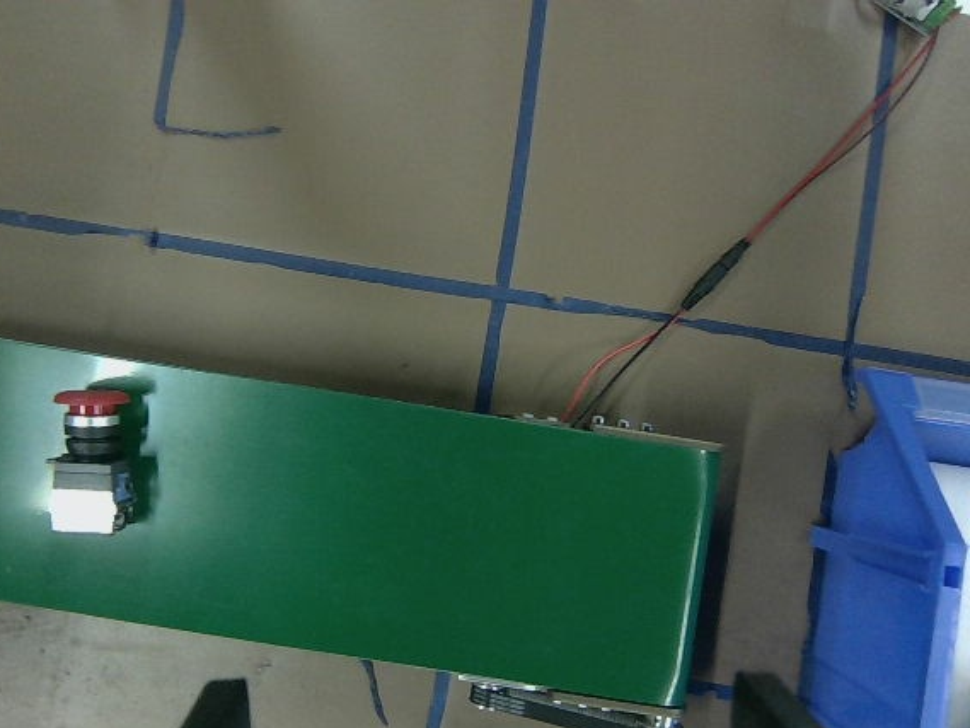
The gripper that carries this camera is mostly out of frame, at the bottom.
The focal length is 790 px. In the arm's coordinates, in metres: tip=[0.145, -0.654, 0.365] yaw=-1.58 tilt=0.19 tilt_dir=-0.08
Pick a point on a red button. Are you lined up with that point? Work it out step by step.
Red button: pixel (86, 401)
Going straight down, the gripper lands at: (446, 549)
Offset right in the picture ~ -0.197 m
Offset up in the picture ~ 0.088 m
Picture right, in the arm's axes = (cos(yaw), sin(yaw)) = (cos(-1.58), sin(-1.58)) = (-0.009, -1.000)
Picture up, in the arm's axes = (-sin(yaw), cos(yaw)) = (1.000, -0.009)
Move = offset right * picture right + offset up * picture up = -0.197 * (-0.009, -1.000) + 0.088 * (1.000, -0.009) = (0.090, 0.196) m
Goal = tip + move = (0.145, -0.654) + (0.090, 0.196) = (0.235, -0.458) m
Length of the move = sqrt(0.090**2 + 0.196**2) = 0.216 m
Lined up (within 0.02 m)? 0.216 >= 0.02, so no
